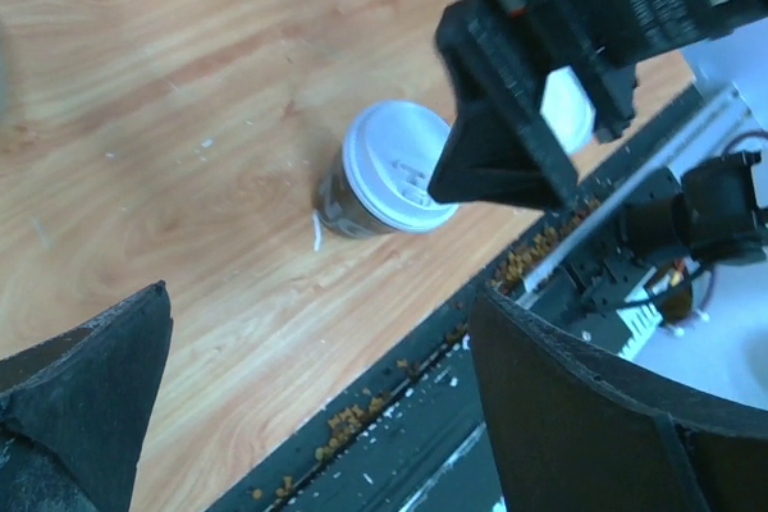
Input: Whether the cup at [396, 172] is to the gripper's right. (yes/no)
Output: yes
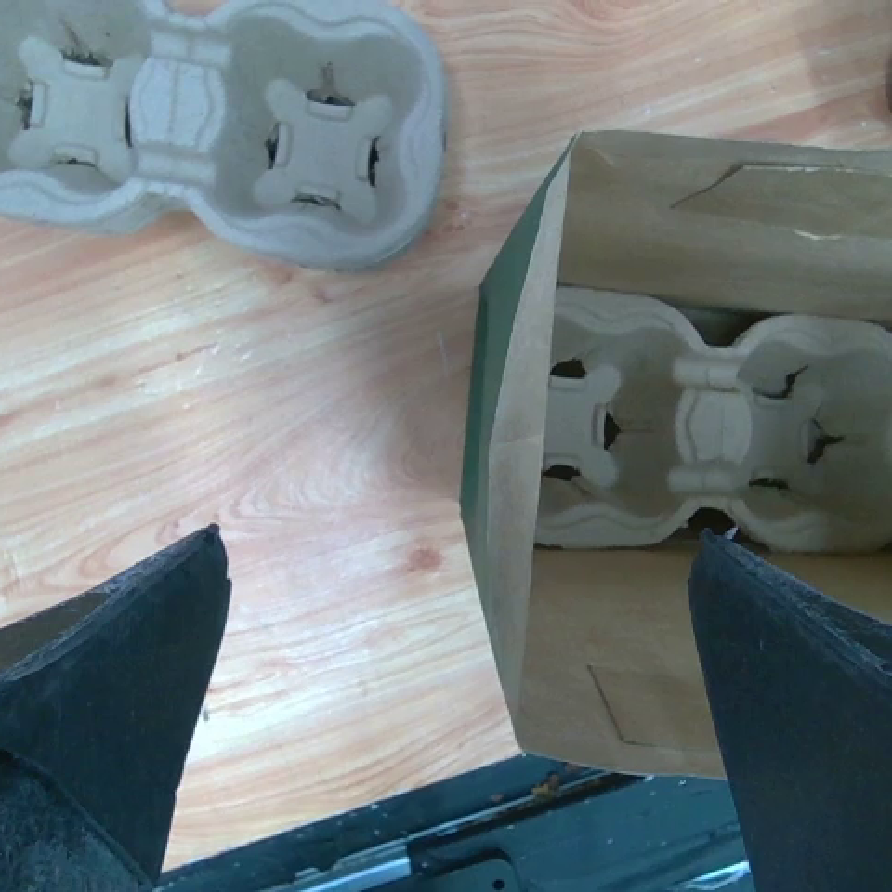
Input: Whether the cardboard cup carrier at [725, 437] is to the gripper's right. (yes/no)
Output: yes
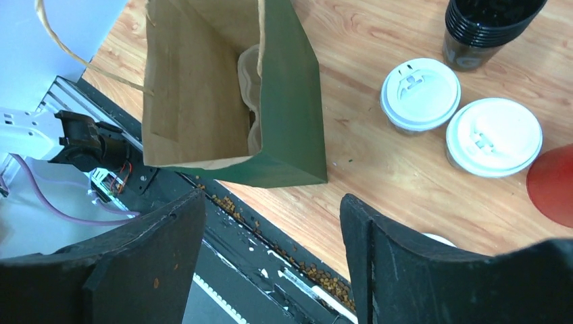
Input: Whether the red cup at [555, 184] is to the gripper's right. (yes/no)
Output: yes
